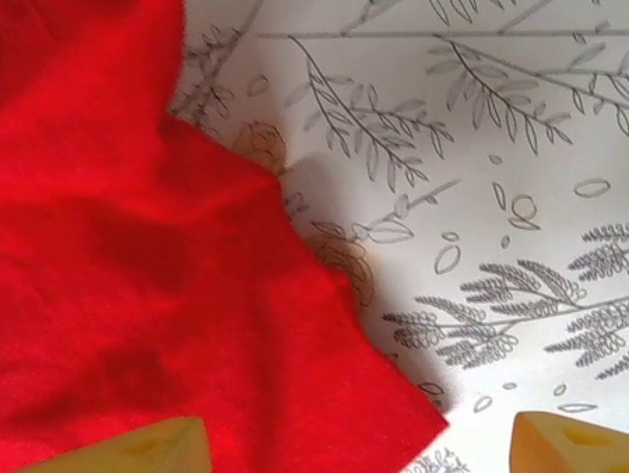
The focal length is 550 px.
How far off is the red cloth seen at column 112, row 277 from the hand's fingertips? A rough figure will do. Tell me briefly.

The red cloth is 0.09 m away.

